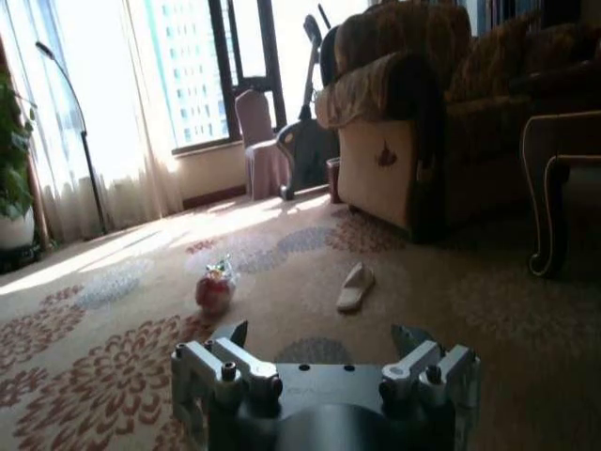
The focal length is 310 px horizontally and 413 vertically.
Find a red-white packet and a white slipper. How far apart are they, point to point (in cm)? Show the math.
Red-white packet: at (214, 291), depth ≈ 121.6 cm
White slipper: at (356, 287), depth ≈ 116.5 cm
Gap across the image ≈ 55.4 cm
Depth gap = 121.6 − 116.5 = 5.1 cm
Straight-line distance = √(gap across the image² + depth gap²) = √(55.4² + 5.1²) = 55.6 cm
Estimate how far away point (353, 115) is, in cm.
149.7
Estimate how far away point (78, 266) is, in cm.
223.3
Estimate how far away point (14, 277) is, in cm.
227.5
